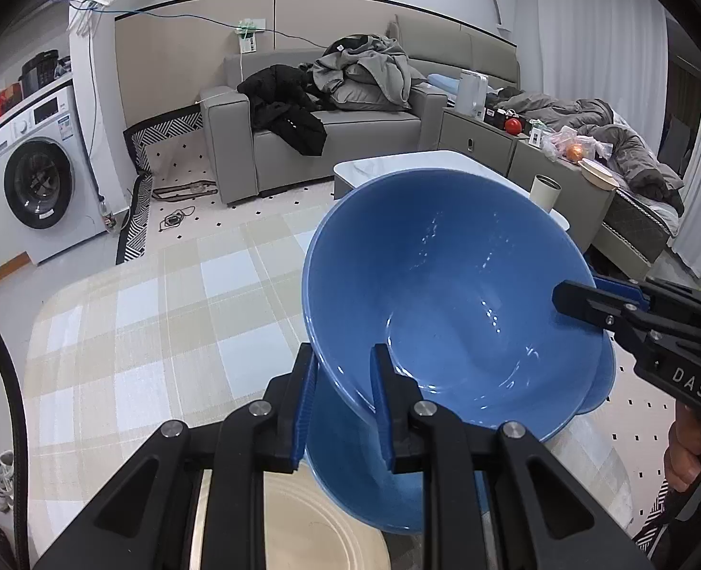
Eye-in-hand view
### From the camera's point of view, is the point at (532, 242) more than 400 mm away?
No

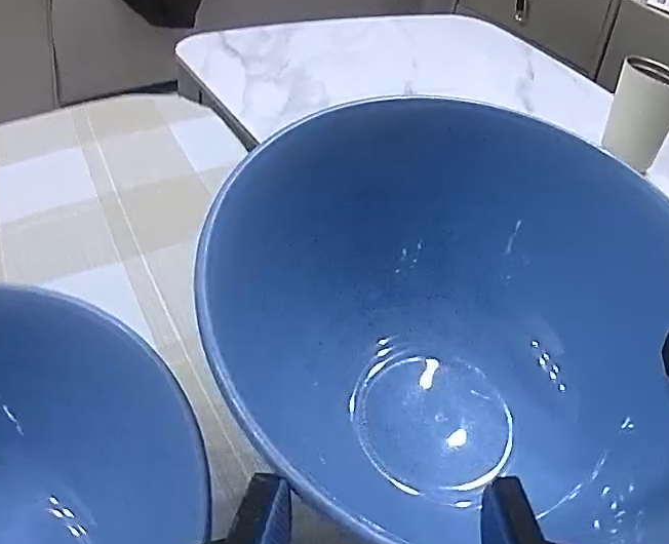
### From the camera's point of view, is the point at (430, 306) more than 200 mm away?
Yes

